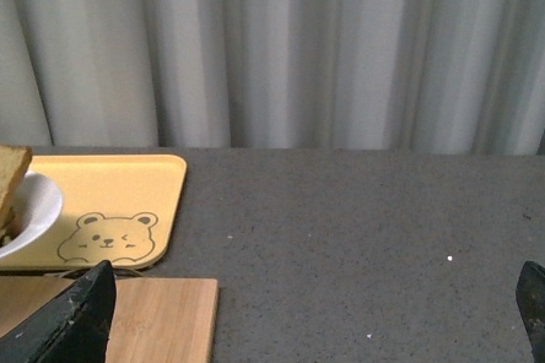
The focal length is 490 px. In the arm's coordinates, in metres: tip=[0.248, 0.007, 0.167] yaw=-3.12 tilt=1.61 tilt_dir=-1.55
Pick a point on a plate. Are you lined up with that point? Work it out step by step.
Plate: at (38, 212)
Spot straight below the gripper: below the picture
Gap right in the picture ~ -0.221 m
Gap up in the picture ~ 0.290 m
Picture right, in the arm's axes = (cos(yaw), sin(yaw)) = (cos(-3.12), sin(-3.12)) = (-1.000, -0.022)
Picture up, in the arm's axes = (-sin(yaw), cos(yaw)) = (0.022, -1.000)
Move = gap right * picture right + gap up * picture up = -0.221 * (-1.000, -0.022) + 0.290 * (0.022, -1.000) = (0.227, -0.285) m
New position = tip + move = (0.248, 0.007) + (0.227, -0.285) = (0.475, -0.278) m
Length of the move = sqrt(0.227**2 + (-0.285)**2) = 0.364 m
Lined up (within 0.02 m)? 0.364 >= 0.02, so no
